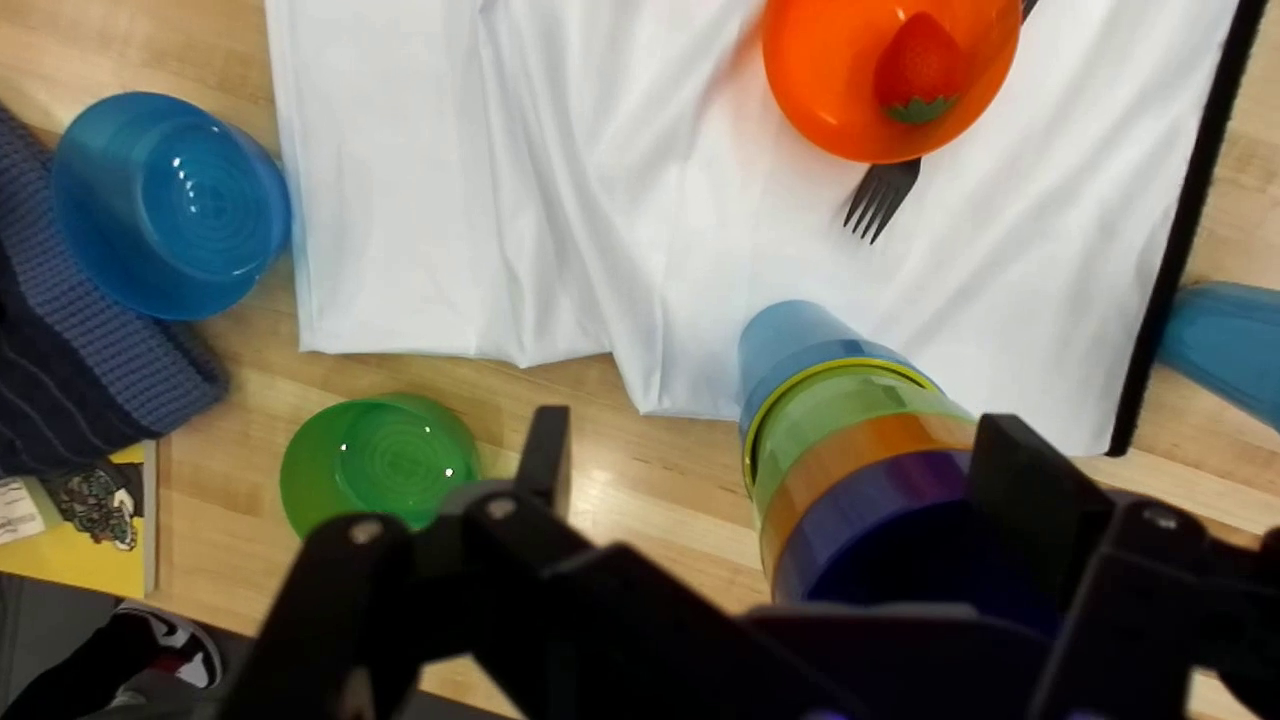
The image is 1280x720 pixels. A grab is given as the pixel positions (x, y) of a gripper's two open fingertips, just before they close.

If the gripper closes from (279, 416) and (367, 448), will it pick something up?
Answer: Yes

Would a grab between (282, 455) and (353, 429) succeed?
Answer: No

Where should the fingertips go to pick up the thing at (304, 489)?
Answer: [[278, 426], [357, 457]]

